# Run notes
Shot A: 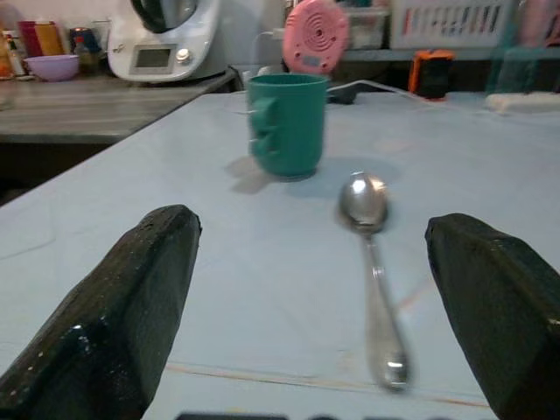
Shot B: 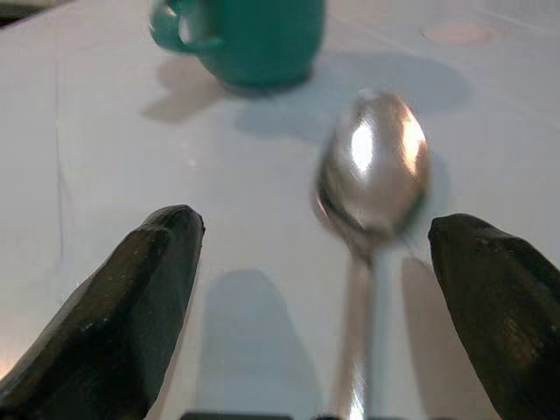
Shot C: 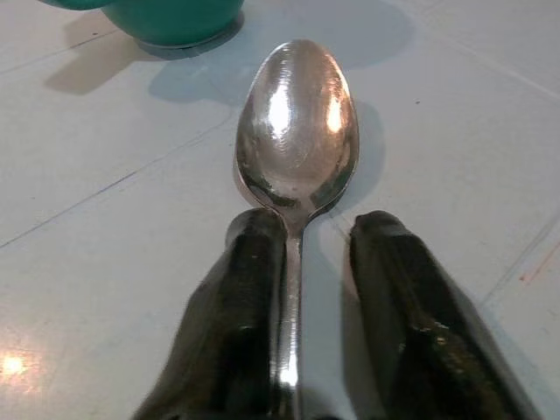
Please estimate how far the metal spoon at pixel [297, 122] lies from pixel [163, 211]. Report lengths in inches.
2.1 inches.
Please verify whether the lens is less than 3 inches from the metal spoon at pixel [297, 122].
No.
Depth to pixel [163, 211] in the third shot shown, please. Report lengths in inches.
4.6 inches.
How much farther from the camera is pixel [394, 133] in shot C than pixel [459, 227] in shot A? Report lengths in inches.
1.8 inches.
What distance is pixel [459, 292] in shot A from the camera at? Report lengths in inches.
3.3 inches.
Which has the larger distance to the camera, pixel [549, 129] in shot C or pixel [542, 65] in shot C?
Pixel [542, 65] in shot C.
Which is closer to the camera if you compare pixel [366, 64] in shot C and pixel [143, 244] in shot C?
Pixel [143, 244] in shot C.
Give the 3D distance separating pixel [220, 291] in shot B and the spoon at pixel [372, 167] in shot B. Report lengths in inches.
2.6 inches.
